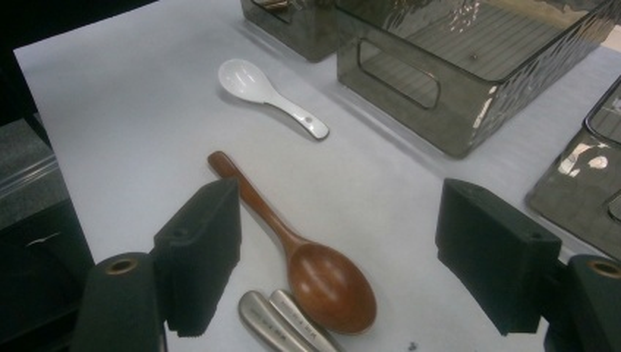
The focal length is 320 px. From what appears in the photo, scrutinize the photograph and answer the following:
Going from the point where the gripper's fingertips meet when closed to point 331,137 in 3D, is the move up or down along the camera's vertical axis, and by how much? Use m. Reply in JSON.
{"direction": "up", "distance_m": 0.041}

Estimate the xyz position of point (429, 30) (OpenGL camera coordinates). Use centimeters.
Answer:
(13.9, 16.9, -36.6)

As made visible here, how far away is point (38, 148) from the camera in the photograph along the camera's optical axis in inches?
50.60

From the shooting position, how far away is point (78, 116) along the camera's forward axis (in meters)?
0.324

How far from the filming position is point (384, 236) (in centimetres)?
22.2

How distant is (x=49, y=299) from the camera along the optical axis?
0.251 meters

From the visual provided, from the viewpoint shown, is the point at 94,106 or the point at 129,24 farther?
the point at 129,24

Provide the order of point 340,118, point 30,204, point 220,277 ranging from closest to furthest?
point 220,277, point 340,118, point 30,204

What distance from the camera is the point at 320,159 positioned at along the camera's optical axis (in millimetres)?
268

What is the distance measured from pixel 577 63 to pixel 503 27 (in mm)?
87

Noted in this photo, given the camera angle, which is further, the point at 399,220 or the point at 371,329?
the point at 399,220

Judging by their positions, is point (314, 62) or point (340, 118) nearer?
point (340, 118)

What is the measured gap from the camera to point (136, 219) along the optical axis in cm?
24.6

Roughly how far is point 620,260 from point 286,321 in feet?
0.684

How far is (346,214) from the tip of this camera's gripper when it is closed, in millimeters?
126

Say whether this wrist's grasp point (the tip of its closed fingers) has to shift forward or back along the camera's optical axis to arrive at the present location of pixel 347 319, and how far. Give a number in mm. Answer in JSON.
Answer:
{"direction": "forward", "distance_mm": 59}

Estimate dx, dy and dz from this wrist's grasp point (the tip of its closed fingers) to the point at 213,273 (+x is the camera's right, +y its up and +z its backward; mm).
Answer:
(-32, -17, 37)

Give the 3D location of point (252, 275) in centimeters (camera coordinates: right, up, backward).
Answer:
(-3.8, -6.6, -21.3)

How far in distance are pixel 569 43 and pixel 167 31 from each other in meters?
0.428

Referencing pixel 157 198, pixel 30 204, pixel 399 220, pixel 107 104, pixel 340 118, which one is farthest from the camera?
pixel 30 204

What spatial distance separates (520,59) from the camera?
325 millimetres

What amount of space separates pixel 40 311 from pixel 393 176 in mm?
293

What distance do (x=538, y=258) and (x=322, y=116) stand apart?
246 millimetres

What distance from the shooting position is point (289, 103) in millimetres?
303

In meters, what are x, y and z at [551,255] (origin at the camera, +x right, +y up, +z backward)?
(0.051, -0.017, -0.067)

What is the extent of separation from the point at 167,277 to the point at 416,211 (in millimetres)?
198

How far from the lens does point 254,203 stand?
0.781 ft
